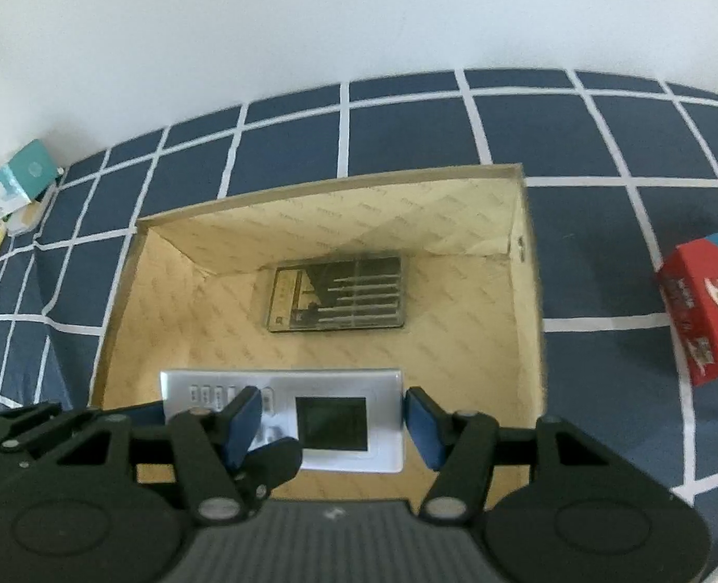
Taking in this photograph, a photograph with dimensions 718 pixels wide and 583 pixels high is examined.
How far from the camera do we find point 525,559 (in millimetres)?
41

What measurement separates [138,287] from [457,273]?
0.276 m

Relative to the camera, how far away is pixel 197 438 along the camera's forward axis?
0.078 m

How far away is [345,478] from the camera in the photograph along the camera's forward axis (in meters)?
0.276

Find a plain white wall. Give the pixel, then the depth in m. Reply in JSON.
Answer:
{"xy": [284, 18], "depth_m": 0.393}

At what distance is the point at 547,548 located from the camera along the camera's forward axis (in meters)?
0.042

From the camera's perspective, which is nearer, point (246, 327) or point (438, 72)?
point (246, 327)

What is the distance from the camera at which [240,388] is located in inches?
5.83

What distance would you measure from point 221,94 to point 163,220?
31.6cm

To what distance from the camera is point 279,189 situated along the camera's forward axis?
270mm

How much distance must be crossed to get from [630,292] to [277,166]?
1.324 feet

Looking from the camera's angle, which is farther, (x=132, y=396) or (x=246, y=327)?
(x=246, y=327)

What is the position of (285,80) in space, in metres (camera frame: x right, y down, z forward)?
(-0.099, -0.301, 0.484)

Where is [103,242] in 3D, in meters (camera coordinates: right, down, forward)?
(-0.375, -0.076, 0.480)

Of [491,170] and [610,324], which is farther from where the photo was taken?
[610,324]

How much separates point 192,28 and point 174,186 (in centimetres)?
23.0

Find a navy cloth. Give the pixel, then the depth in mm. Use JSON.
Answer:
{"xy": [404, 128], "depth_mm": 418}

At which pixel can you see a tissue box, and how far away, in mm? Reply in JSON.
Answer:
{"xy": [17, 179], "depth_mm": 490}

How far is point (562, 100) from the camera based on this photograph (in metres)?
0.383

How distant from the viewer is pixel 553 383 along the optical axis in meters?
0.273
